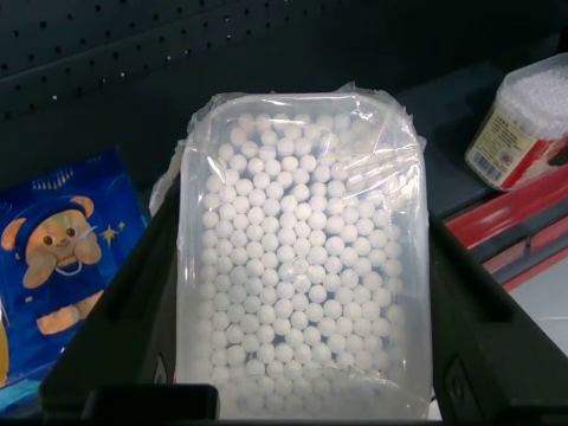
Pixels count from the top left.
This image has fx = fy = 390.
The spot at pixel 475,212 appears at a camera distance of 0.350 meters.
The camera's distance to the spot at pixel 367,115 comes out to 0.111 meters.
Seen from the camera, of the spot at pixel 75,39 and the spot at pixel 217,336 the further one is the spot at pixel 75,39.
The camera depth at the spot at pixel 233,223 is 0.104 meters.
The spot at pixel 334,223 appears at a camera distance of 0.106 meters.
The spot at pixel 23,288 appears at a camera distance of 0.242 meters.
